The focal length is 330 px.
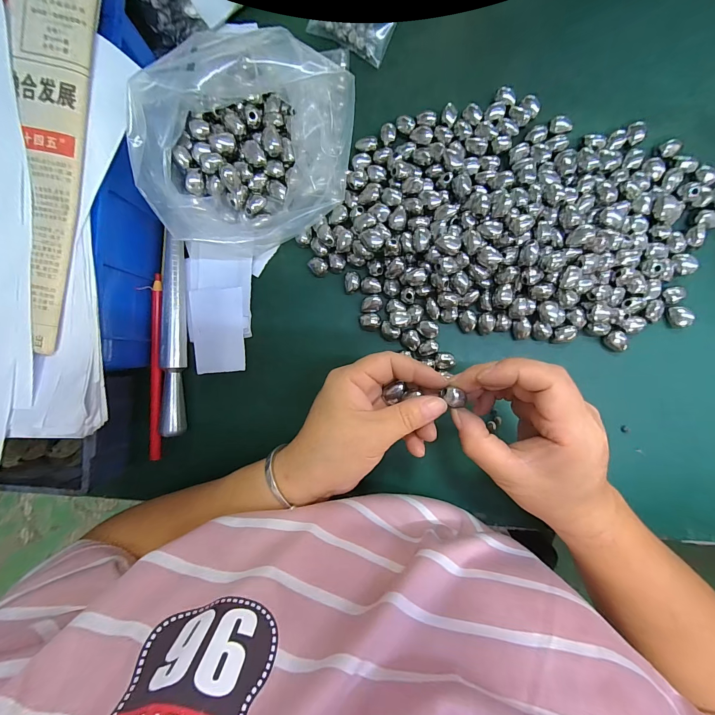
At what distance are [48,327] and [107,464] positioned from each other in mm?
125

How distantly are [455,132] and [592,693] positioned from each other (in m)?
0.382

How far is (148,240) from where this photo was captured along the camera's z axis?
0.290 meters

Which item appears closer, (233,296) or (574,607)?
(574,607)

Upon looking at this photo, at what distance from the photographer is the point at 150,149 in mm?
224

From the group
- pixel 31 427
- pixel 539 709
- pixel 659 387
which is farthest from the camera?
pixel 659 387

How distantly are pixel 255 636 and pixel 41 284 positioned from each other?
0.796 ft

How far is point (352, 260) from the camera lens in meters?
0.297

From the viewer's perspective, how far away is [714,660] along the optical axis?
0.636 feet

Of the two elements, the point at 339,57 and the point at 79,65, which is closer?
the point at 79,65

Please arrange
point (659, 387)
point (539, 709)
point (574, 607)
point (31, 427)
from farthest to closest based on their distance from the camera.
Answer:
point (659, 387) → point (31, 427) → point (574, 607) → point (539, 709)

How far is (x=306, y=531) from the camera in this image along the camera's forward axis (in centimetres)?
19.3

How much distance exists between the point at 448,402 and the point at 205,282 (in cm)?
23.8

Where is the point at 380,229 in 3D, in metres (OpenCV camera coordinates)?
(0.020, -0.109, 0.283)

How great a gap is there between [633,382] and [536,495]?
0.565ft

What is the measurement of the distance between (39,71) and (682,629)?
51.6 centimetres

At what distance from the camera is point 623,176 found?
282 millimetres

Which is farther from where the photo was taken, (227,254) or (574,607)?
(227,254)

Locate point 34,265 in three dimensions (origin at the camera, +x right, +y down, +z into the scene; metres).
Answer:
(-0.209, -0.059, 0.213)

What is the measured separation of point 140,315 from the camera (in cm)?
29.3

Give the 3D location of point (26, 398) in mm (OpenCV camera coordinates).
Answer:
(-220, 27, 219)

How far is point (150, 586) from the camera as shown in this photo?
16.2 cm

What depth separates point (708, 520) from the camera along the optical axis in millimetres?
279
